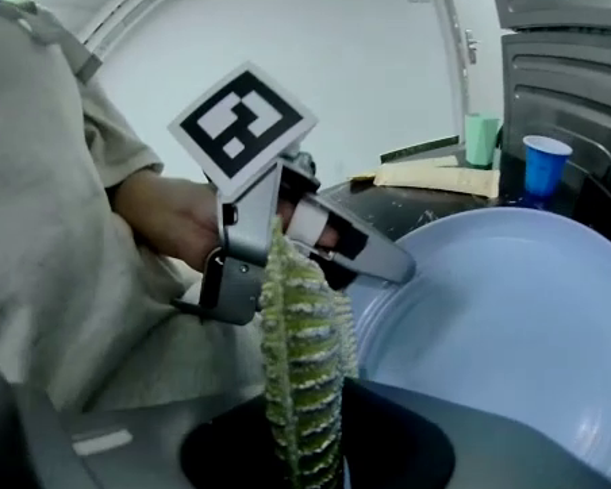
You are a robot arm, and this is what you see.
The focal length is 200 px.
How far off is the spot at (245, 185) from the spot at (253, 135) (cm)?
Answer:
approximately 2.6 centimeters
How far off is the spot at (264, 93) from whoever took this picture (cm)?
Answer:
approximately 10.0 centimeters
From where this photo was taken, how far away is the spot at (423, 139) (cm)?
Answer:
approximately 182.8 centimeters
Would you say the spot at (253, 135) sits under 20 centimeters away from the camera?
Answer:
yes
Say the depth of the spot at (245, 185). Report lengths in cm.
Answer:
approximately 10.0 centimeters
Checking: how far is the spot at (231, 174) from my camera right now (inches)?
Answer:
approximately 3.9 inches
